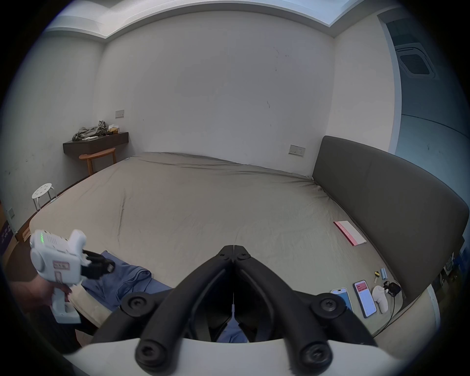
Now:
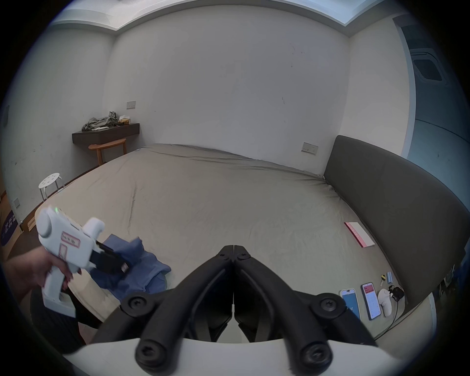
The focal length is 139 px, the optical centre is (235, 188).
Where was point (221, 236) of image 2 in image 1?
[207, 241]
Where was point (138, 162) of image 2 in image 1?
[127, 171]
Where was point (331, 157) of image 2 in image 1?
[318, 158]
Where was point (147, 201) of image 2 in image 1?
[136, 210]
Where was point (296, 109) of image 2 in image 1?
[282, 112]
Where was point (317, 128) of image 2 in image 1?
[303, 130]
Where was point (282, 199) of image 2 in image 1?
[269, 202]
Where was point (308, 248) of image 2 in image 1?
[296, 249]
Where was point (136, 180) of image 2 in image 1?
[125, 189]
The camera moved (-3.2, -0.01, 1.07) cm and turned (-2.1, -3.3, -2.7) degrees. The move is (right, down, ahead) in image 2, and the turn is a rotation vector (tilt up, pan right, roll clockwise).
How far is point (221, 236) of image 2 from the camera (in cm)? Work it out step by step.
Match in image 1: (207, 241)
Lens distortion: small
Without the rotation = (207, 241) rotated by (2.1, 3.3, 2.7) degrees = (213, 234)
Shift in x = 213 - 221 = -8 px, too small to triangulate
Depth by eye: about 48.1 cm
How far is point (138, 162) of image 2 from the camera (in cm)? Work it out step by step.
Match in image 1: (127, 171)
Lens distortion: too large to triangulate
Depth by eye: about 90.3 cm
